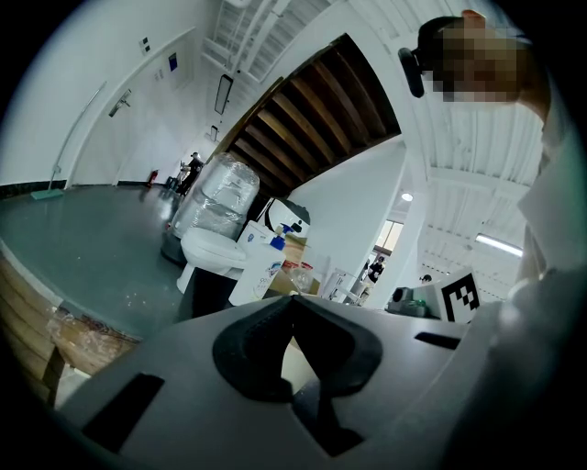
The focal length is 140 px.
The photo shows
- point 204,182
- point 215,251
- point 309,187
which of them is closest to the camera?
point 215,251

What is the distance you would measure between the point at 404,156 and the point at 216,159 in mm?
2022

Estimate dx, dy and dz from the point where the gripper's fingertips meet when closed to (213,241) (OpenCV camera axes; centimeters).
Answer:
(-53.9, 0.6, 73.2)

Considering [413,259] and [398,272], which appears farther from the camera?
[413,259]

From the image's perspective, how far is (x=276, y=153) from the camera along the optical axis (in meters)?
1.829

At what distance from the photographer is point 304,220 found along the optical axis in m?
1.565

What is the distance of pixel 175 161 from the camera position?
2.761 metres

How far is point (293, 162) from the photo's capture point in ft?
6.561

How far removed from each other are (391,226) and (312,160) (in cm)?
592.0

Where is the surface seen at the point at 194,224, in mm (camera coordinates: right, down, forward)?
(-832, -73, 1025)

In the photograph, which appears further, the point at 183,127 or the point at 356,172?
the point at 183,127

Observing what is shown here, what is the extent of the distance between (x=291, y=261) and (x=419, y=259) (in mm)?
5394

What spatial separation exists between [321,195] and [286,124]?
1064mm

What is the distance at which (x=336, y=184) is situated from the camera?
181.5 centimetres

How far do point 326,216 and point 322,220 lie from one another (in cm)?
7.5

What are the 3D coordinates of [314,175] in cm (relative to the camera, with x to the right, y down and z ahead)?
(32.2, -88.8, 203.9)

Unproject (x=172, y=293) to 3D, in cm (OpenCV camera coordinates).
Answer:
(-81.4, 40.8, 71.5)

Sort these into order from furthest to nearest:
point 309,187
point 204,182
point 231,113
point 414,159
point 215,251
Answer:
1. point 231,113
2. point 309,187
3. point 414,159
4. point 204,182
5. point 215,251

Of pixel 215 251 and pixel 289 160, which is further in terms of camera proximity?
pixel 289 160

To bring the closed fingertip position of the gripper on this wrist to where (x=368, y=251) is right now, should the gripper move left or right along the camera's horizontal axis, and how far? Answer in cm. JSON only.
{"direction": "right", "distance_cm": 69.8}

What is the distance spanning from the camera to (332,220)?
1.606 metres

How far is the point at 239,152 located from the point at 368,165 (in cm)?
189.1

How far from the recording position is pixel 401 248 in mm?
1652

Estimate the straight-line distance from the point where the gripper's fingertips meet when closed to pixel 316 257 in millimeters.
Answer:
1467

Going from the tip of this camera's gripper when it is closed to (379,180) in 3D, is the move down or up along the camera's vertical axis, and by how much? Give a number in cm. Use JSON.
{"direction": "up", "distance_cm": 65.6}

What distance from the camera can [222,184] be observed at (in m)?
1.090

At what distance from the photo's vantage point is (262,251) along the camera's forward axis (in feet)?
0.893
